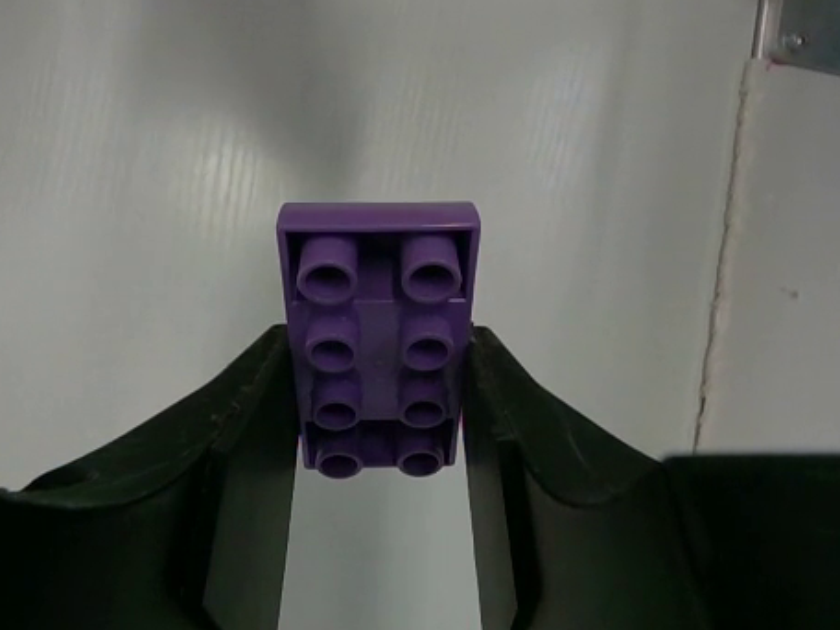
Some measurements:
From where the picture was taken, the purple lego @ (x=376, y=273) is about 12.0 centimeters away.
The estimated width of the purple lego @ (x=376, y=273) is 3.1 centimeters.
